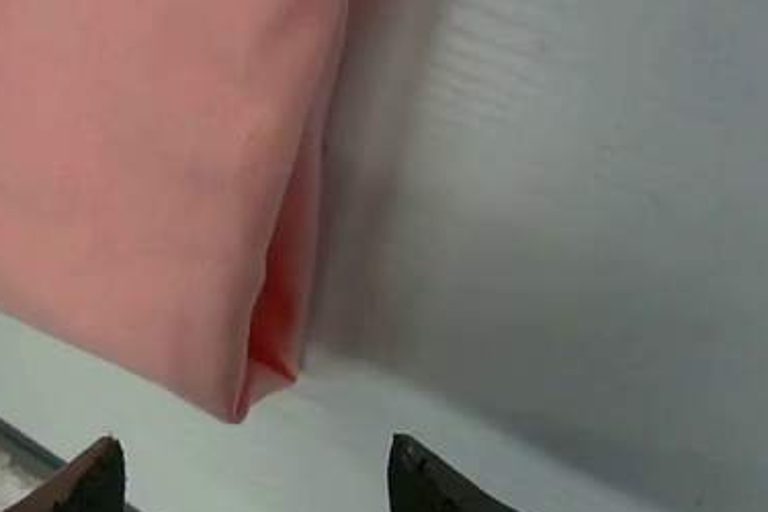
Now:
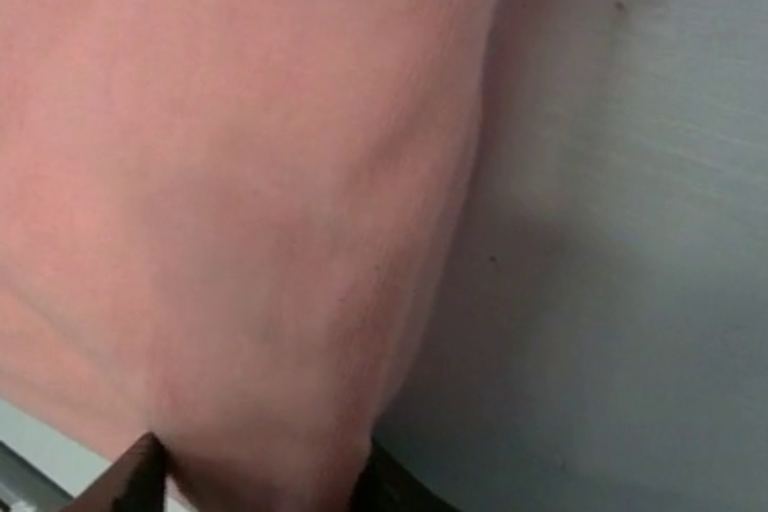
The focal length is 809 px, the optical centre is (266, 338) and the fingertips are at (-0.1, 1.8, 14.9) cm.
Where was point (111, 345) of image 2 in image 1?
[58, 207]
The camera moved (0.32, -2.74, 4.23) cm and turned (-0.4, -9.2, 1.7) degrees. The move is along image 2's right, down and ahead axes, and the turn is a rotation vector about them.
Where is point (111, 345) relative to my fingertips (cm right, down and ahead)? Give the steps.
In image 1: (58, 207)
Lens distortion: small
With the camera's turn undone = (58, 207) rotated by (0.4, 9.2, -1.7) degrees = (188, 209)
Parallax in y = 209 - 345 = -136 px
Pixels from centre = 209 - 338 = -129 px
Depth = (focal length * move down - pixels from centre * move ahead) / parallax = (809 * (-2.74) - (-129) * 4.23) / (-136) = (-2216.66 - (-545.67)) / (-136) = -1670.99 / (-136) = 12.3 cm
Right of the camera = (x - centre x) * depth / focal length = (111 - 266) * 12.3 / 809 = -2.4 cm
Down from the camera = (y - centre y) * depth / focal length = (345 - 338) * 12.3 / 809 = 0.1 cm
From the fingertips = (right, down, depth) - fingertips = (-2.4, 0.1, 12.3) - (-0.1, 1.8, 14.9) = (-2.3, -1.7, -2.6) cm
Between the fingers? no
